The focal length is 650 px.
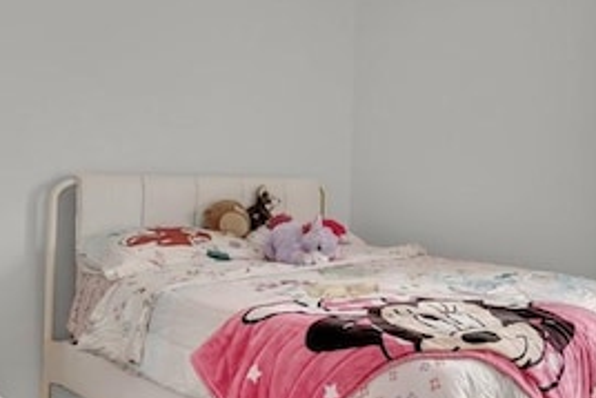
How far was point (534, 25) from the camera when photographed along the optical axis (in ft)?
11.0

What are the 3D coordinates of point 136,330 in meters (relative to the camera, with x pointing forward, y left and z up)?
(2.57, 0.54, -0.47)

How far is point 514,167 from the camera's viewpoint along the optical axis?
346cm

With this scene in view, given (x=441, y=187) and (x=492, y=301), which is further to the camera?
(x=441, y=187)

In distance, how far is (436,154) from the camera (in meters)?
3.89

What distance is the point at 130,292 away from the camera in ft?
8.93

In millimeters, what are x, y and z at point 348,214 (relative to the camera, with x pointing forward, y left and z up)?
(4458, -361, -105)

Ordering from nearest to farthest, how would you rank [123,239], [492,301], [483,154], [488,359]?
1. [488,359]
2. [492,301]
3. [123,239]
4. [483,154]

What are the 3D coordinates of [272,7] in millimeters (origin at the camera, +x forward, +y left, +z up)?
(3954, 120, 1125)

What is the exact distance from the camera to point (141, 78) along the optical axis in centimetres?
347

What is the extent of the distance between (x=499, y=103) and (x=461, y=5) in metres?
0.67

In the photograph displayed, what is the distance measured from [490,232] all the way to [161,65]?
1.95m

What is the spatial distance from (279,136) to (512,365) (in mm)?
2584

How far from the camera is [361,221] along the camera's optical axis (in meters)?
4.40

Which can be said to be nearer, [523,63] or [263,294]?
[263,294]

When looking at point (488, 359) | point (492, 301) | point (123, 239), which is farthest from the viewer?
point (123, 239)

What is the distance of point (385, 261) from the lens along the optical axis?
331cm

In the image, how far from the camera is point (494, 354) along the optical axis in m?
1.69

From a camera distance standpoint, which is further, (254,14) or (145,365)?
(254,14)

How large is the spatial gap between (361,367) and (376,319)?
309 millimetres

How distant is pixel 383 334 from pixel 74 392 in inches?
70.0

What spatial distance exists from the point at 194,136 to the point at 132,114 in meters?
0.34

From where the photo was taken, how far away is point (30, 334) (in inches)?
128
